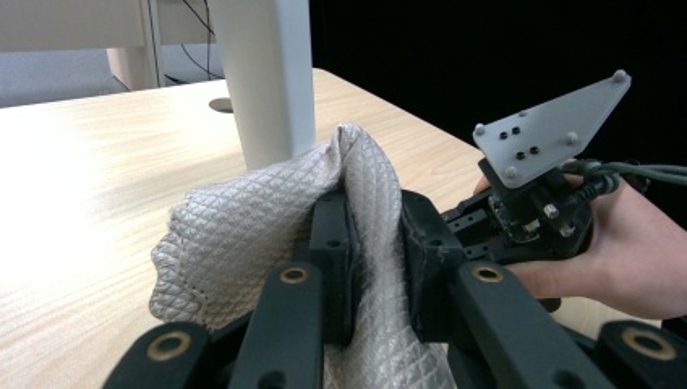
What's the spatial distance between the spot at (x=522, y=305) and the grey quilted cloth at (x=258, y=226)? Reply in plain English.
Around 77 mm, point to point.
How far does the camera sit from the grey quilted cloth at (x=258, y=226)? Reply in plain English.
Depth: 111 mm.
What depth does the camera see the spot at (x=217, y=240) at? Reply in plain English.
Estimated at 111 mm.
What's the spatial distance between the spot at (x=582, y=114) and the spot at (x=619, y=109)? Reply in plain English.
The distance is about 948 mm.
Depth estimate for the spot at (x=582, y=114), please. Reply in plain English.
Its depth is about 181 mm.
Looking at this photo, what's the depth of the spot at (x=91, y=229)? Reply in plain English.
Approximately 272 mm.
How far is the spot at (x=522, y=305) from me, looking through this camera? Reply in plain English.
61 mm from the camera.
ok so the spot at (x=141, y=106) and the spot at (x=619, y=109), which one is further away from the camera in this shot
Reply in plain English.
It would be the spot at (x=619, y=109).
